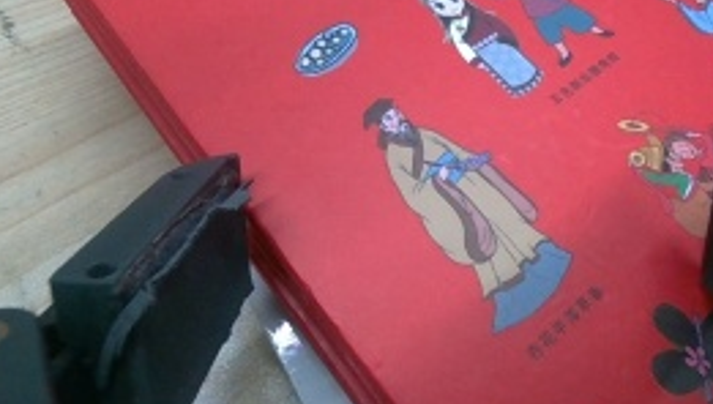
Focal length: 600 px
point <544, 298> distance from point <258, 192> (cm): 5
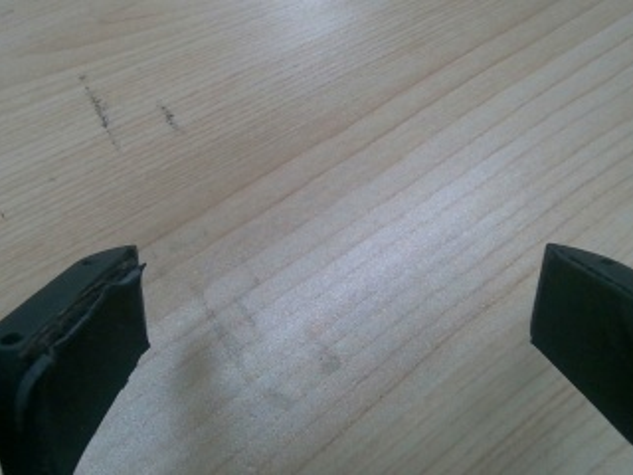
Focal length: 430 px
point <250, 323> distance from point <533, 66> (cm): 14
